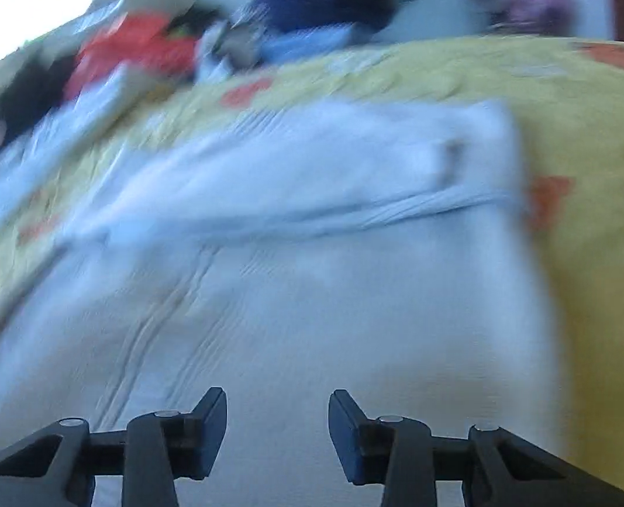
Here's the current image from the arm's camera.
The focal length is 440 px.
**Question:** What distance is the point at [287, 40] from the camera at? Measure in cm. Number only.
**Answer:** 90

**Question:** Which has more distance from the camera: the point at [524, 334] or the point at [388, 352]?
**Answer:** point at [388, 352]

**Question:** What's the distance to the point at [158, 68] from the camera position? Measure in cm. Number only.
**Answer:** 93

